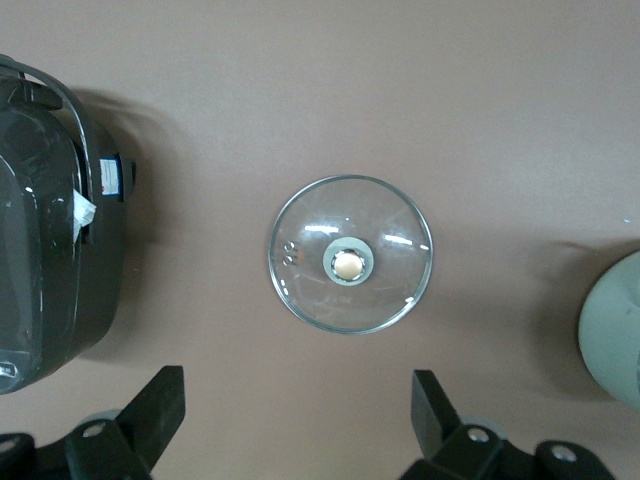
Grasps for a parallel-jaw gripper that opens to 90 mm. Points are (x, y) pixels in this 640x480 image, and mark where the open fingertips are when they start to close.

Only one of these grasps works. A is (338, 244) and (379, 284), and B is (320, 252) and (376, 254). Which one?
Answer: B

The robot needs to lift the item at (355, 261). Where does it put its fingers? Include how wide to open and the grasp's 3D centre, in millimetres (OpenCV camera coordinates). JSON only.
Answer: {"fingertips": [[317, 260], [378, 257]], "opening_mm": 87, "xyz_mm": [35, 21, 552]}

